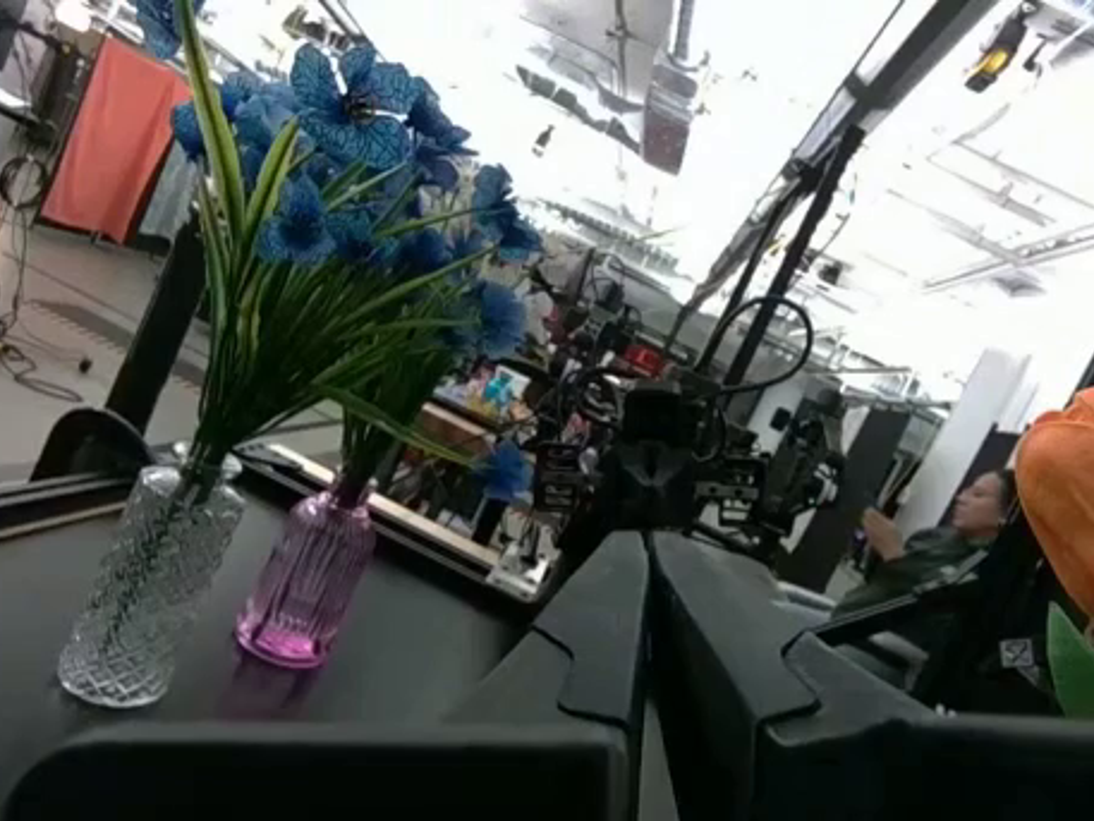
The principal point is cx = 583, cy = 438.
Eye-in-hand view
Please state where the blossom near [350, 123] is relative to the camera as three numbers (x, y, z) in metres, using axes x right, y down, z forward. (-0.091, -0.124, 0.305)
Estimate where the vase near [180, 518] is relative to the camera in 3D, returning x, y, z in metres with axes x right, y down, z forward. (-0.201, 0.041, 0.386)
